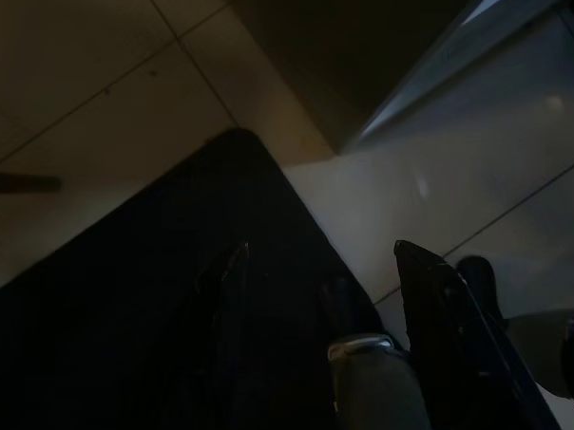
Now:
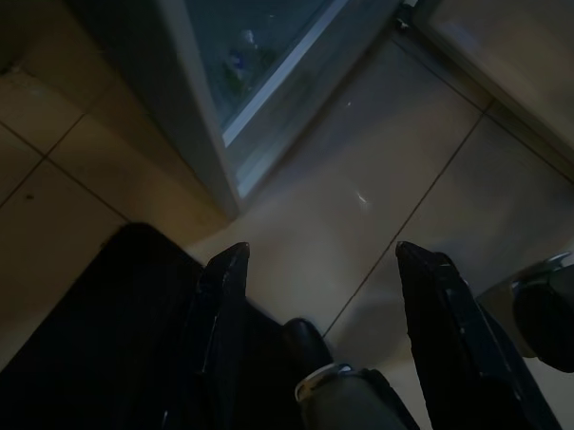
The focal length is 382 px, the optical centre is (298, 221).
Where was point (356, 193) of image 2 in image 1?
[466, 167]
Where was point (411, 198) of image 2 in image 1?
[519, 190]
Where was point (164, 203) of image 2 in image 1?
[276, 118]
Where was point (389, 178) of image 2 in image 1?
[503, 163]
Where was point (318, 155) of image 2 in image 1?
[441, 117]
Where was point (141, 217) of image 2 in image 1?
[250, 125]
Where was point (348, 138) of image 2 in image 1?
[477, 108]
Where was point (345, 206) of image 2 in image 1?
[450, 176]
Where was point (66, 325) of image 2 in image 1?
[154, 204]
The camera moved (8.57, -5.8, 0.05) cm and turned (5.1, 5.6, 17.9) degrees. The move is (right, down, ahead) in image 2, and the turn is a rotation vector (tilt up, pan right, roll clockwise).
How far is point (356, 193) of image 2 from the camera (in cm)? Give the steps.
Match in image 1: (466, 167)
Lens distortion: small
Corrected for the turn = (466, 167) rotated by (-5.1, -5.6, -17.9) degrees = (404, 161)
Shift in x = 404 - 356 = 48 px
Pixels from centre = 404 - 298 = 106 px
Depth = (focal length * move right - pixels from centre * move ahead) / shift = (382 * 8.57 - 106 * 0.05) / 48 = (3273.74 - 5.3) / 48 = 3268.44 / 48 = 68.1 cm
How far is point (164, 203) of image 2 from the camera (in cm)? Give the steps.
Match in image 1: (276, 118)
Lens distortion: small
Corrected for the turn = (276, 118) rotated by (-5.1, -5.6, -17.9) degrees = (214, 169)
Shift in x = 214 - 164 = 50 px
Pixels from centre = 214 - 298 = -84 px
Depth = (focal length * move right - pixels from centre * move ahead) / shift = (382 * 8.57 - (-84) * 0.05) / 50 = (3273.74 - (-4.2)) / 50 = 3277.94 / 50 = 65.6 cm
